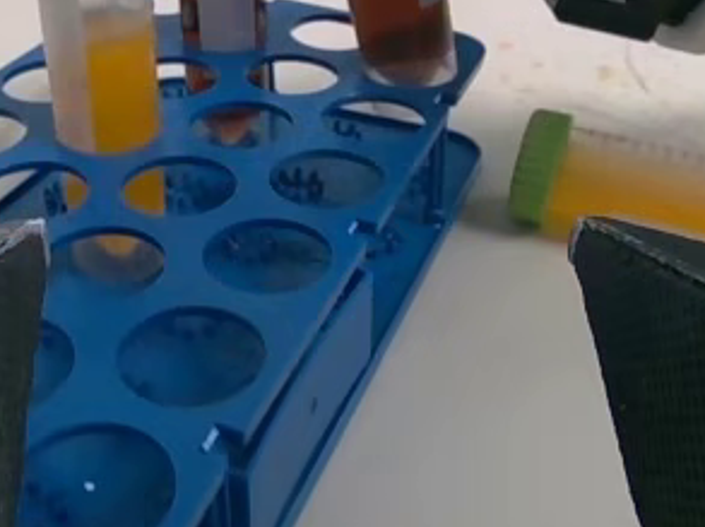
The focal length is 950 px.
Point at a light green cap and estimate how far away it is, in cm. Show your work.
Position in the image: (544, 143)
Edge pixels: (518, 222), (555, 110)
Apparent size = sqrt((555 - 518)^2 + (222 - 110)^2) = 118 px
Actual size: about 3.5 cm
Depth = focal length * actual size / apparent size = 950 * 3.5 / 118 = 28.2 cm
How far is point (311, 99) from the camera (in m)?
0.26
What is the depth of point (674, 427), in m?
0.08
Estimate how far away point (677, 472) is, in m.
0.08
